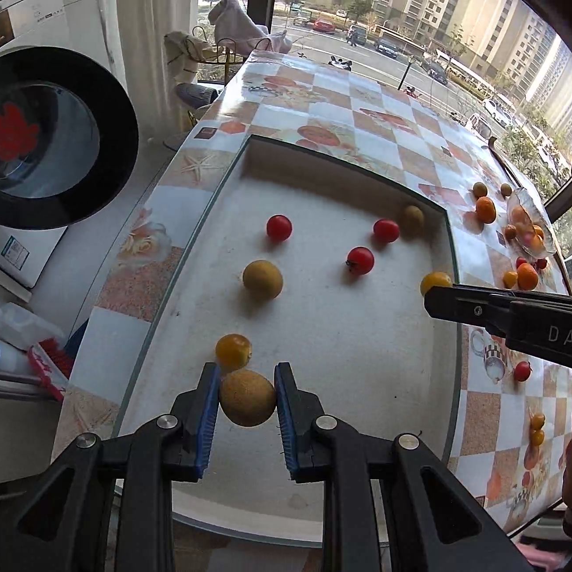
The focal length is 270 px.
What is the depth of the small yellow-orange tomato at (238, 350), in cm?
16.1
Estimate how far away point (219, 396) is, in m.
0.109
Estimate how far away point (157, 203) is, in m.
0.223
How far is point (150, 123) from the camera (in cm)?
93.7
